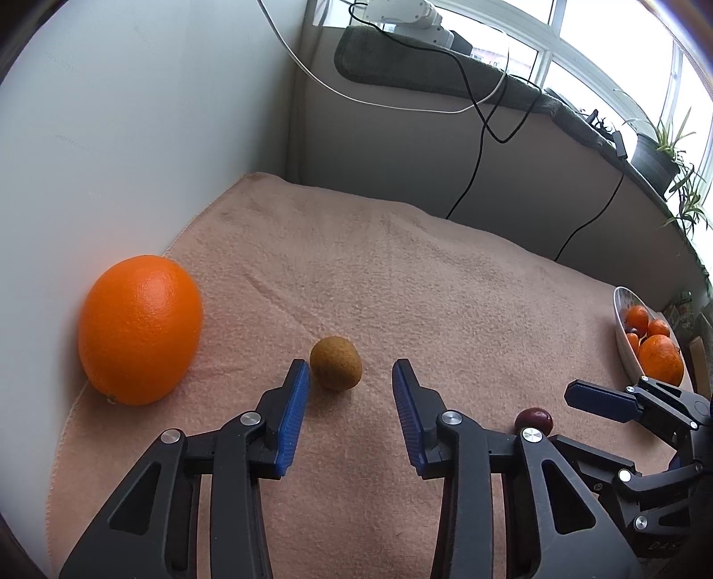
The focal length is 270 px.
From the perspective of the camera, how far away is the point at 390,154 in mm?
347

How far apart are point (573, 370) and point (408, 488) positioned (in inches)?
6.69

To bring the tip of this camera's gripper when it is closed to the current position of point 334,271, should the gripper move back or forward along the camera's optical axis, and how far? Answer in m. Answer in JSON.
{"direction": "forward", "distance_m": 0.055}

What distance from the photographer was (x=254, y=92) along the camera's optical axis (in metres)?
0.204

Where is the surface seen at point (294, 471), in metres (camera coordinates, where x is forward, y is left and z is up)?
(0.102, 0.025, -0.077)

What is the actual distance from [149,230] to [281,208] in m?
0.116

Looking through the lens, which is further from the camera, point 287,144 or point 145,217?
point 287,144

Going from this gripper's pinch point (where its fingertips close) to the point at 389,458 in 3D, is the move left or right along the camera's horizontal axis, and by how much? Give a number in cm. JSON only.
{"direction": "right", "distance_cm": 1.8}

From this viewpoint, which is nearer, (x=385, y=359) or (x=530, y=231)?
(x=385, y=359)

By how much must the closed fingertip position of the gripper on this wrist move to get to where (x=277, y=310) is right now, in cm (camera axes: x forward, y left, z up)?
(2.7, 4.3, 2.7)

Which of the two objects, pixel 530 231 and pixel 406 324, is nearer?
pixel 406 324

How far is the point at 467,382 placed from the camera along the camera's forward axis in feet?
0.482

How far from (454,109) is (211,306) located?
362 millimetres

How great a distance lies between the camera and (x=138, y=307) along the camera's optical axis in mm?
87

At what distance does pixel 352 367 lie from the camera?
12.5cm

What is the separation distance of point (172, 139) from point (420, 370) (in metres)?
0.210

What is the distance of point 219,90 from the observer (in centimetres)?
14.9

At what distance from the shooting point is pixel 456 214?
389 millimetres

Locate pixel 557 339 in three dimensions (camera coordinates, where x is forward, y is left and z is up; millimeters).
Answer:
(182, -175, -37)

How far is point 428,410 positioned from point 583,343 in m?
0.219

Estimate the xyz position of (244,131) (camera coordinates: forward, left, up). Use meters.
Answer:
(0.219, 0.105, 0.163)

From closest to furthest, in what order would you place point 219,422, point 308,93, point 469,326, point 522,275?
point 219,422 → point 469,326 → point 522,275 → point 308,93

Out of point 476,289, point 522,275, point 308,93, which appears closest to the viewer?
point 476,289

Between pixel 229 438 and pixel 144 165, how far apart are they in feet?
0.491

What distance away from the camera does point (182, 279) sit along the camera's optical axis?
0.113 metres

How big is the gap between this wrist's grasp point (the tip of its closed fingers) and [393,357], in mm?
32

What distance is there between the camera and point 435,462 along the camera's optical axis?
0.063 metres
